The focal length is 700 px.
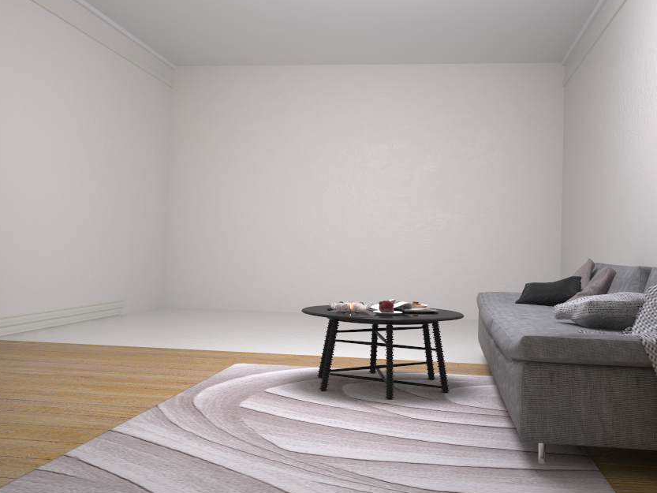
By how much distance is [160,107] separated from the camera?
29.5ft

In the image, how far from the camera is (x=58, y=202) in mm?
6701

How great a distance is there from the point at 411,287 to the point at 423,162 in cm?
159

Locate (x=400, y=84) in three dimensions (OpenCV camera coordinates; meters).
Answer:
(0.92, -2.07, 8.86)

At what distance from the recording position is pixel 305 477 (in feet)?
7.83

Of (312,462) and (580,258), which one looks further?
(580,258)

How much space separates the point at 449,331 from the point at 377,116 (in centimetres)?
311

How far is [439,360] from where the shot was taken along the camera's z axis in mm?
3912

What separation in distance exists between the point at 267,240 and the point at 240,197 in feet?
2.23

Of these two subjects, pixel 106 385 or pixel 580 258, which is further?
pixel 580 258

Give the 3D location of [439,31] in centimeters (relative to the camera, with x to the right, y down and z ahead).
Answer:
(121, -233, 752)

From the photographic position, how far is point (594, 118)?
6775 mm

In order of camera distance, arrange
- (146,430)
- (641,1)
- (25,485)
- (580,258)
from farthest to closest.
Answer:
(580,258) > (641,1) > (146,430) > (25,485)

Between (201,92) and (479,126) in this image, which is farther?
(201,92)

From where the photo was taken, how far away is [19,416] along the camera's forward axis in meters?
3.18

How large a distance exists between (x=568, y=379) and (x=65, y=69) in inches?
230

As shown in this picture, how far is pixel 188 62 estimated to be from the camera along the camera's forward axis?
9.15 meters

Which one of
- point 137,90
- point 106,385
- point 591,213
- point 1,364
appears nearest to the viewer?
point 106,385

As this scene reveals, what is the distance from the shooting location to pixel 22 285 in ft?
20.3

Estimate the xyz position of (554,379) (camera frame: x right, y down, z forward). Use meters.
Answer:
(0.83, 0.48, 2.54)

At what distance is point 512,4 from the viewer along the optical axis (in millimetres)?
6616

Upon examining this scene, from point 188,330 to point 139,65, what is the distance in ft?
11.4

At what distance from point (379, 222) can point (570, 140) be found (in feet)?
8.21
